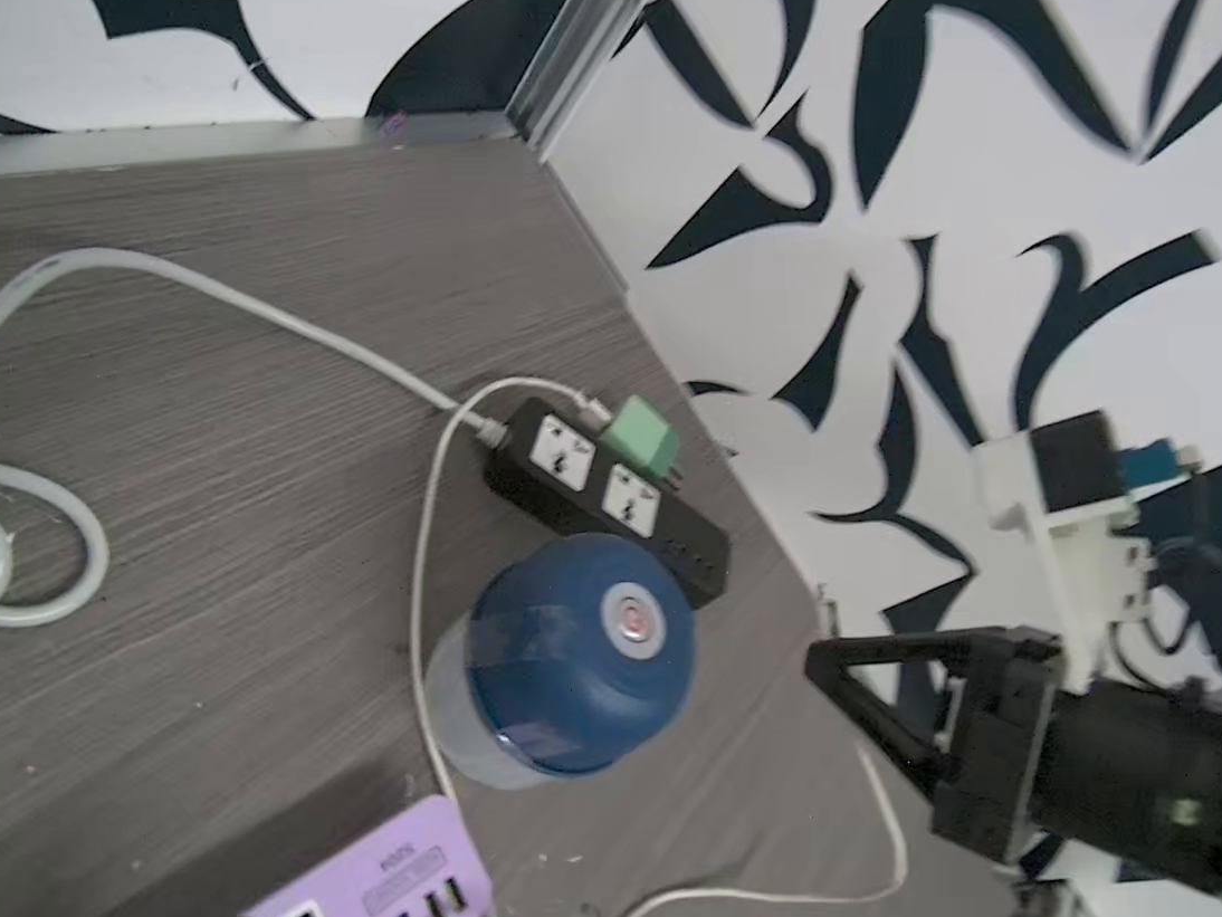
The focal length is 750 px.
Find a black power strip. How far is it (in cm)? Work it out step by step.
Location: (561, 475)
Endpoints: (508, 438), (725, 583)
Size in pixels = √((725 - 508)² + (583 - 438)²) = 261 px
Real size ≈ 15.9 cm
Distance = focal length × real size / size in pixels = 750 × 15.9 / 261 = 45.7 cm
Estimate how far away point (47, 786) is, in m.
0.257
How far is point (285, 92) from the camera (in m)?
0.446
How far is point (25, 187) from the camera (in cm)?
33.8
